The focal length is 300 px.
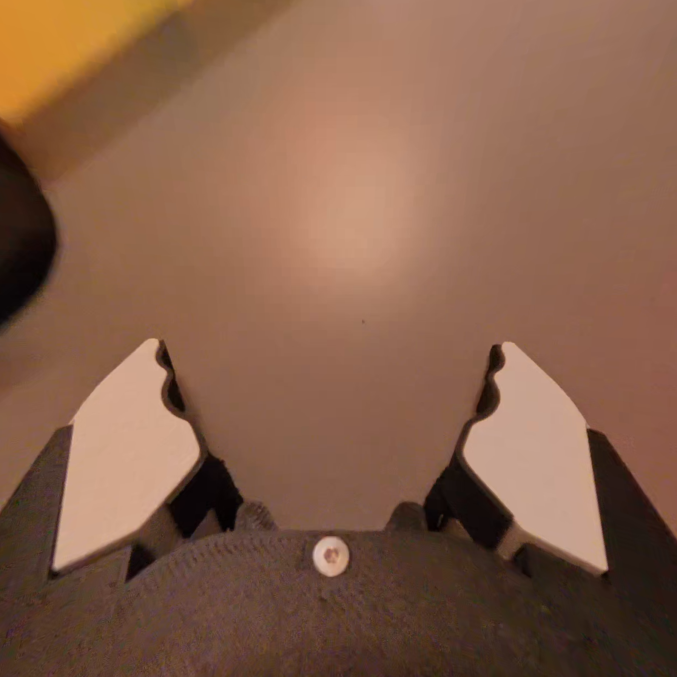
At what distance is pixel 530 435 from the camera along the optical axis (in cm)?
7.7

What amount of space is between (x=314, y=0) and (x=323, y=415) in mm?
260

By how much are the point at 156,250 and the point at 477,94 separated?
0.197 m

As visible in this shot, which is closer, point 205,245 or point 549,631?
point 549,631

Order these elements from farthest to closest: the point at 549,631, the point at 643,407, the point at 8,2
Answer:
1. the point at 8,2
2. the point at 643,407
3. the point at 549,631

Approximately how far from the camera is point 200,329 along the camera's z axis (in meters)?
0.148

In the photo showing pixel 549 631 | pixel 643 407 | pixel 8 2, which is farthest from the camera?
pixel 8 2

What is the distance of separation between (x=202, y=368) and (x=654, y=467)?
198 mm

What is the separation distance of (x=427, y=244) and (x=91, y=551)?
0.522 feet

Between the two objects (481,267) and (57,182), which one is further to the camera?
(57,182)

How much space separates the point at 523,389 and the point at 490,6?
9.47 inches

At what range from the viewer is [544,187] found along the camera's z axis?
0.524ft

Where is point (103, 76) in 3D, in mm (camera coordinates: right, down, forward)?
(-149, -165, 193)

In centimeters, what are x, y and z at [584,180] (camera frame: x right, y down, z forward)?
(12.4, -7.9, 16.0)

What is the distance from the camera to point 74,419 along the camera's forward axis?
77 mm

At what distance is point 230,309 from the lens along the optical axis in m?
0.150

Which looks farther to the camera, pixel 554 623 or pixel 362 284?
pixel 362 284

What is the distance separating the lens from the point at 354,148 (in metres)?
0.171

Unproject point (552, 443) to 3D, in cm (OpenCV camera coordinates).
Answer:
(5.2, 2.6, 7.5)

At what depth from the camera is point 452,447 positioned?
0.130 metres

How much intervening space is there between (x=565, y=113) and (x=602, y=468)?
0.624 feet

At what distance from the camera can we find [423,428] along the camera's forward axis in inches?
5.23

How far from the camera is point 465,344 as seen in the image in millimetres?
141
